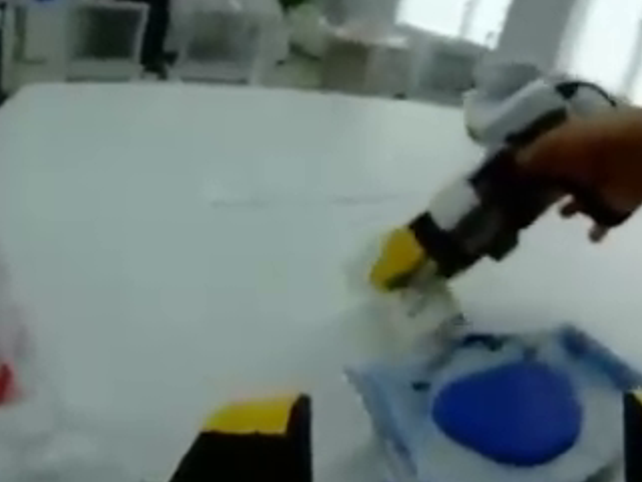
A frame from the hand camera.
Looking at this photo, what's the depth of the surface at (448, 29), in mm? Answer in a sentence.
Answer:
Its depth is about 3497 millimetres.
Looking at this photo, what's the depth of the surface at (610, 71), in mm? Answer in a sentence.
Answer:
Its depth is about 2091 millimetres.
Looking at this photo, what's the depth of the surface at (360, 127), in mm? Answer in a sentence.
Answer:
Its depth is about 864 millimetres.
